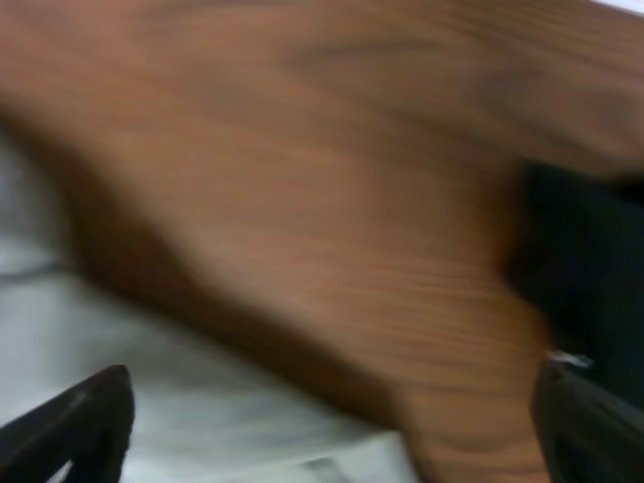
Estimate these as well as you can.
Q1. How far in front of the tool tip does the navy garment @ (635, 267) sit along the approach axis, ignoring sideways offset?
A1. 205mm

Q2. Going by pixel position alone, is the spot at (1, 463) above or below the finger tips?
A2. below

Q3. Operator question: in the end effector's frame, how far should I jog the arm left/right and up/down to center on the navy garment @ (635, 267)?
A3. right by 220mm, then down by 77mm

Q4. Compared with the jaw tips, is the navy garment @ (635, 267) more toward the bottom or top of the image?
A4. top

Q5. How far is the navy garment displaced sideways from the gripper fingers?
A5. right by 220mm

